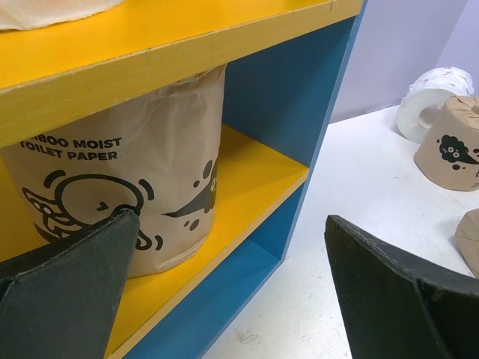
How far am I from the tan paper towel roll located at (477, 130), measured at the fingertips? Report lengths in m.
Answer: about 0.44m
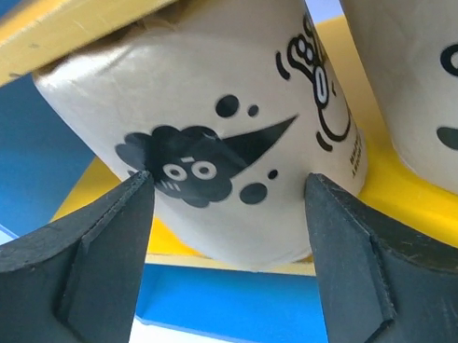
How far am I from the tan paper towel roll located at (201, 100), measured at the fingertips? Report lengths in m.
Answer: about 0.04m
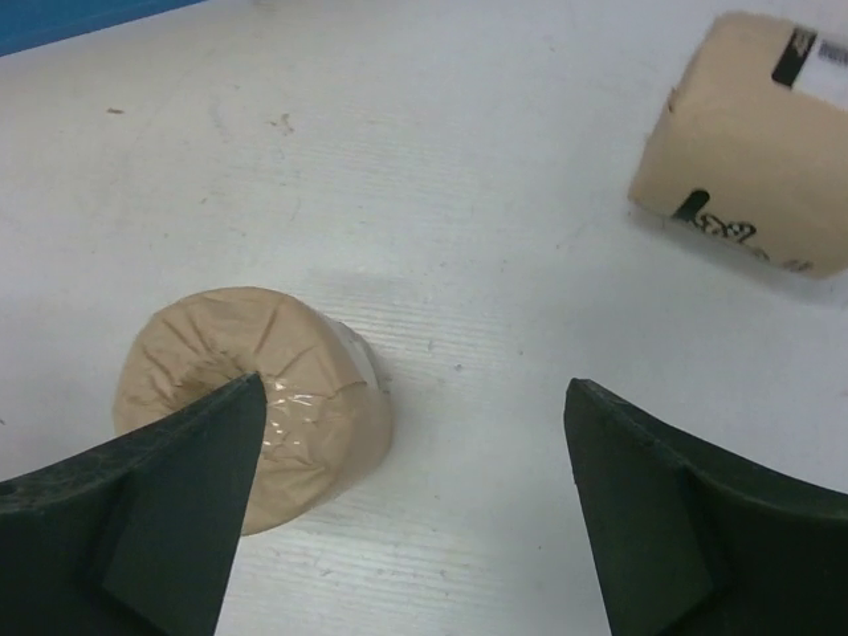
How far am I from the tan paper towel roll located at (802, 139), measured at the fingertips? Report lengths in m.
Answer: about 0.22m
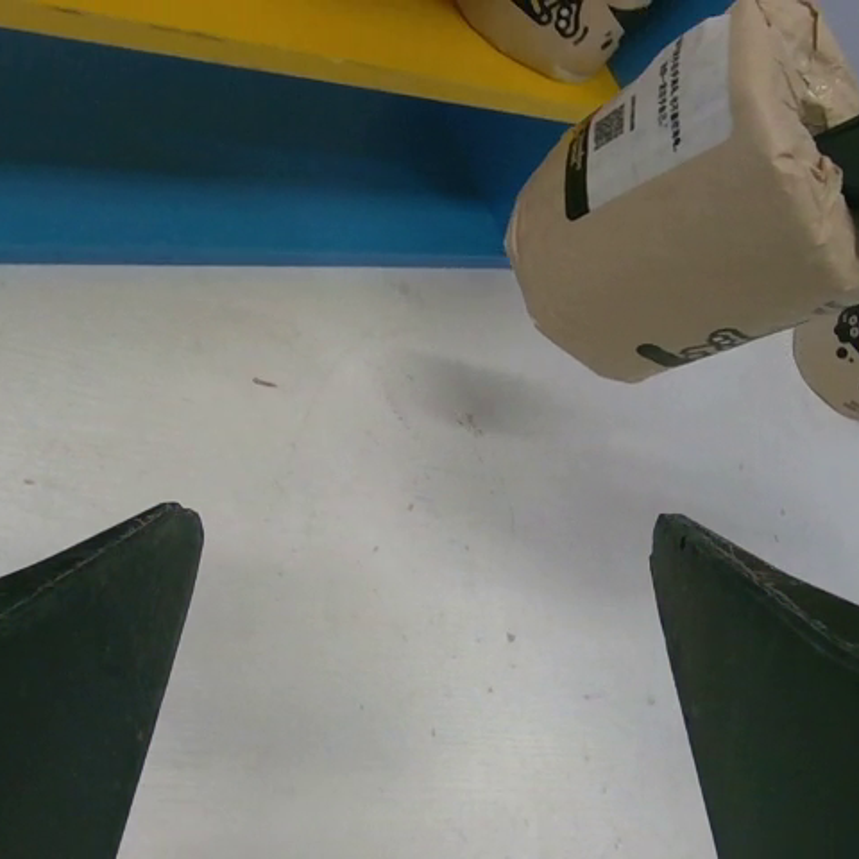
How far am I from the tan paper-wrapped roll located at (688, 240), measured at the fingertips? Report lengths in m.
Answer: about 0.17m
